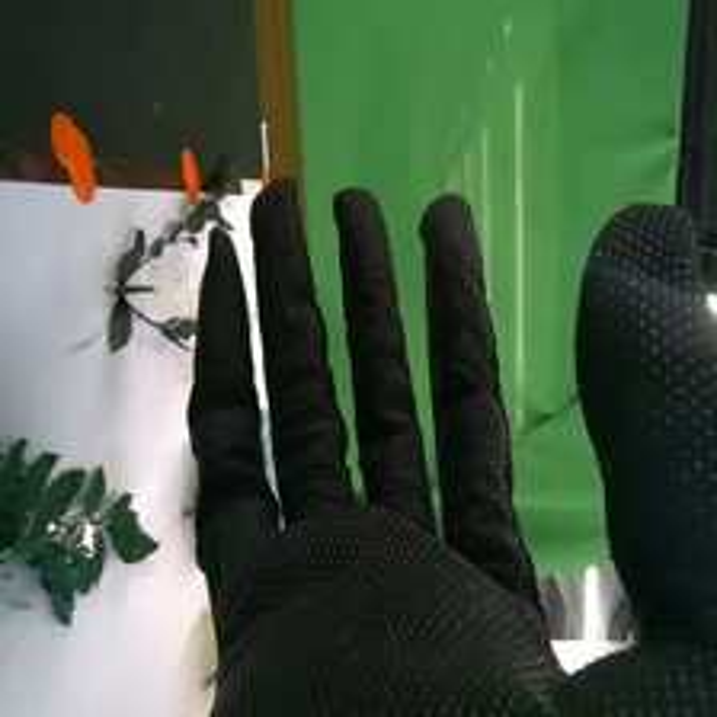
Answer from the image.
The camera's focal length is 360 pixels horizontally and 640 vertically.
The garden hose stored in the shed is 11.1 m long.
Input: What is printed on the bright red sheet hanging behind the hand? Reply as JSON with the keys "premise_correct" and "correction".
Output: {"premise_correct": false, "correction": "The sheet behind the hand is green, not red, and no print is visible on it."}
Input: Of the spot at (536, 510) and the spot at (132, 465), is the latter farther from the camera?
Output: no
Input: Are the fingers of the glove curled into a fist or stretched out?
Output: Stretched out
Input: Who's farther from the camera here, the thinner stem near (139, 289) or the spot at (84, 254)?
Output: The thinner stem near (139, 289).
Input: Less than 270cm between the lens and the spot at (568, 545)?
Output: yes
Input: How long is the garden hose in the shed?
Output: 11.1 m
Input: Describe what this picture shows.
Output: A hand in a black dotted glove is held up in front of a white surface with leafy sprigs and orange objects on the left and a bright green sheet on the right.
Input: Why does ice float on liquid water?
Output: Ice floats because it is less dense than liquid water.
